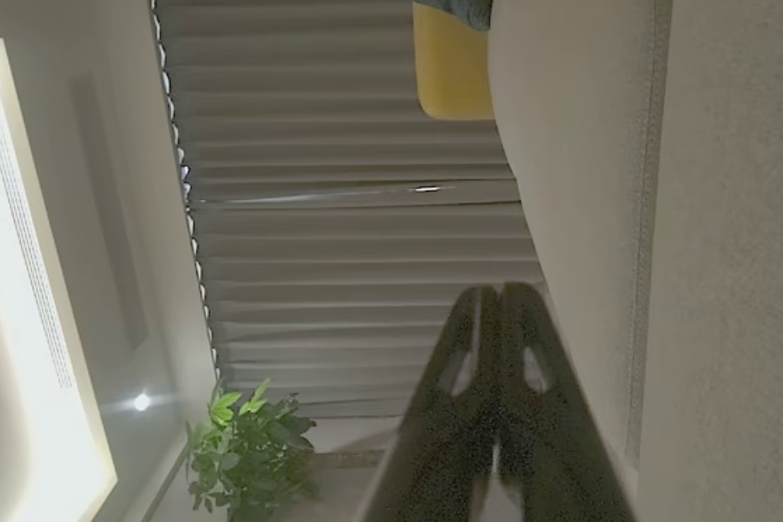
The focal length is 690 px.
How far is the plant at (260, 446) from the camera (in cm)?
360.0
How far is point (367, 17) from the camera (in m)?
3.705
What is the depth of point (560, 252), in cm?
87.3
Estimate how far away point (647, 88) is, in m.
0.603
